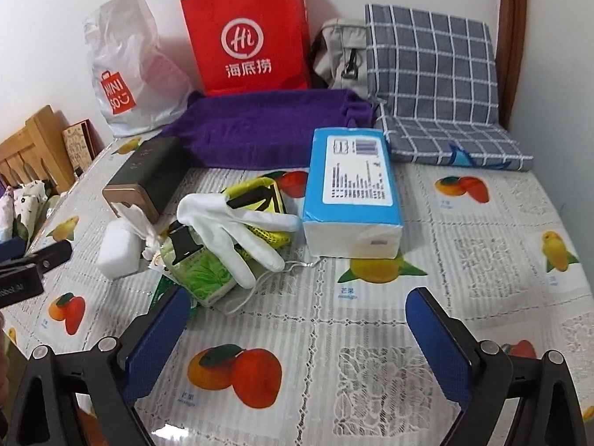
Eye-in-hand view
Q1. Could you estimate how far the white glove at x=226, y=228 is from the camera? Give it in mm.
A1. Estimated at 239 millimetres.

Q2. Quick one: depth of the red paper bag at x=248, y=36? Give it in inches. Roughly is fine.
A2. Approximately 17 inches.

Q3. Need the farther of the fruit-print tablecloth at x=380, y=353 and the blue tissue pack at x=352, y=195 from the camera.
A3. The blue tissue pack is the farther one.

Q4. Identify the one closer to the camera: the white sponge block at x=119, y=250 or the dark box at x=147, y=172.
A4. The white sponge block is closer.

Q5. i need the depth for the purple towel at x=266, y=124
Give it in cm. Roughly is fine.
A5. Close to 47 centimetres.

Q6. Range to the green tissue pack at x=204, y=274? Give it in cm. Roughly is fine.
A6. Looks like 23 centimetres.

